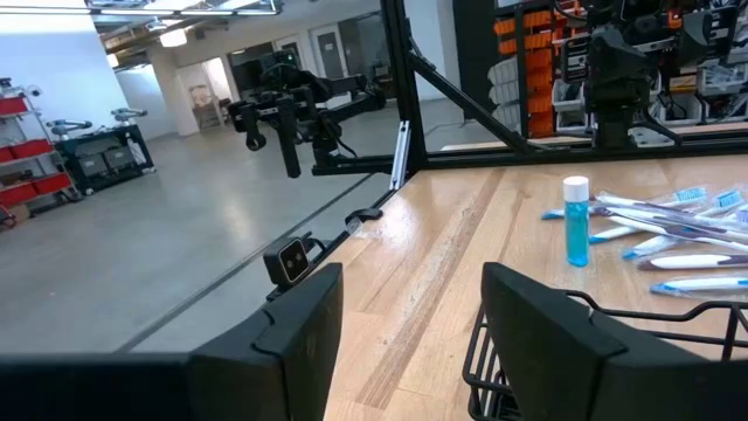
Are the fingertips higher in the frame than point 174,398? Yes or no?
Yes.
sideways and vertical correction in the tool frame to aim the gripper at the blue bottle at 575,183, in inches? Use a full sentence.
To line the gripper up with the blue bottle at 575,183 in its own frame, it should move 7.2 in right and 1.8 in down.
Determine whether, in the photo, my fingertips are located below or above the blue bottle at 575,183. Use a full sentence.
In the photo, the fingertips are below the blue bottle at 575,183.
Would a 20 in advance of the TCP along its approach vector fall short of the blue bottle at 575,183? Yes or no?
no
